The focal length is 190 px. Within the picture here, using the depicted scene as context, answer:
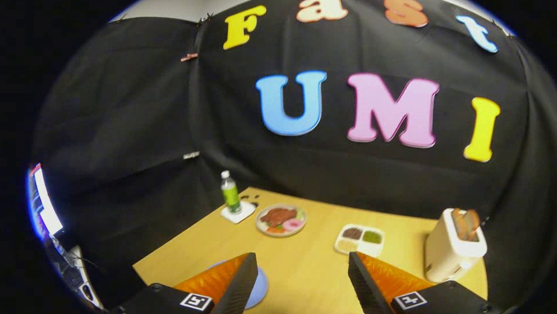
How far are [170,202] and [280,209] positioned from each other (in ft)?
2.394

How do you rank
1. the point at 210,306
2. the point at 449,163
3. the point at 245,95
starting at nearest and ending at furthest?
the point at 210,306
the point at 449,163
the point at 245,95

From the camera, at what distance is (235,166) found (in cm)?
114.6

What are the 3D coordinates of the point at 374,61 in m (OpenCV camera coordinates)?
(0.349, -0.450, 0.586)

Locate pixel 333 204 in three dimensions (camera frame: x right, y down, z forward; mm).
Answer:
(273, 271, 893)

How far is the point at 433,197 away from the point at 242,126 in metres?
1.033

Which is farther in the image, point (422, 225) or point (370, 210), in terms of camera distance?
point (370, 210)

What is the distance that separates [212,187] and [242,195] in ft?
1.016

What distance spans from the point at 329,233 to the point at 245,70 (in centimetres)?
95.2

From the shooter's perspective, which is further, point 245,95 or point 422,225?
point 245,95

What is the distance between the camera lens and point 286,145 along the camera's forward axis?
91.4 centimetres

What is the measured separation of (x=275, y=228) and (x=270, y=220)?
5.6cm

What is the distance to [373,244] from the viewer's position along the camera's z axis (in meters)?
0.509

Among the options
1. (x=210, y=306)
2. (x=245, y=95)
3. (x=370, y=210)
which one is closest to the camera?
(x=210, y=306)

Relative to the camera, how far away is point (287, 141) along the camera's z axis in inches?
35.56

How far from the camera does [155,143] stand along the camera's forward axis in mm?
951

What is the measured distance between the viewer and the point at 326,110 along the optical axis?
0.759 metres

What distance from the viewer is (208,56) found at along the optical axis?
975 mm

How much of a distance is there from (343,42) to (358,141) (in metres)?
0.501

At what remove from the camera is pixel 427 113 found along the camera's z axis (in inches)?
21.48

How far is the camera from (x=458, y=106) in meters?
0.459

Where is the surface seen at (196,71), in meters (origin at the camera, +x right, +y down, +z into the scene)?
(-0.551, -0.649, 1.040)

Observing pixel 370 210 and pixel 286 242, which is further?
pixel 370 210
